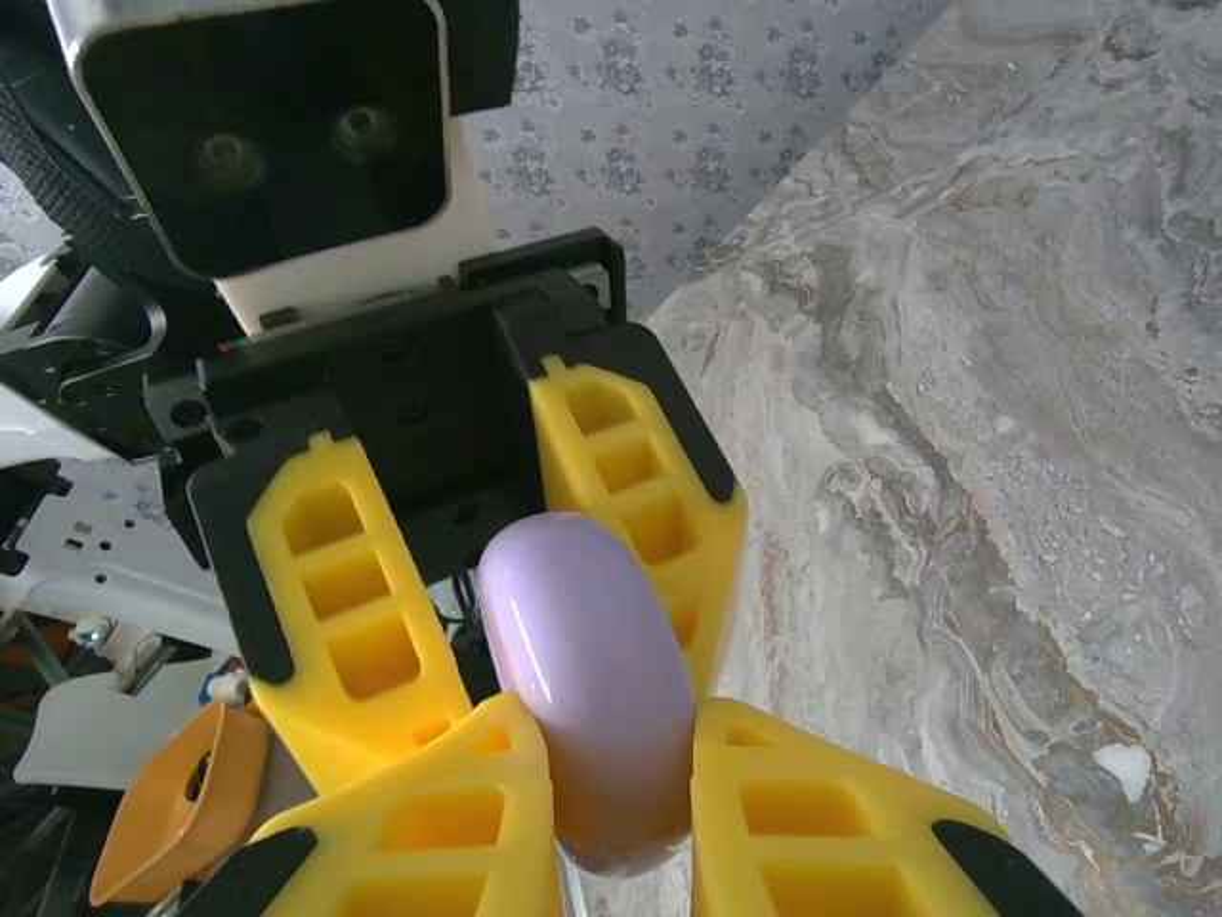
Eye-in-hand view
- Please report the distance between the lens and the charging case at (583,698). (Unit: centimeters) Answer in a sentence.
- The depth of the charging case at (583,698) is 8.1 cm.
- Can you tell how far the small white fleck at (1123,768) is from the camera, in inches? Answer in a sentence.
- The distance between the lens and the small white fleck at (1123,768) is 11.7 in.
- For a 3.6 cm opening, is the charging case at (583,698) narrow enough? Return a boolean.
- True
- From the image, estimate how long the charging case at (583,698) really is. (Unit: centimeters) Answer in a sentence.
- A ruler laid along the charging case at (583,698) would read about 4.4 cm.
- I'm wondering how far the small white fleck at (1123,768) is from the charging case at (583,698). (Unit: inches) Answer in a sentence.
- The Euclidean distance from the charging case at (583,698) to the small white fleck at (1123,768) measures 12.5 in.
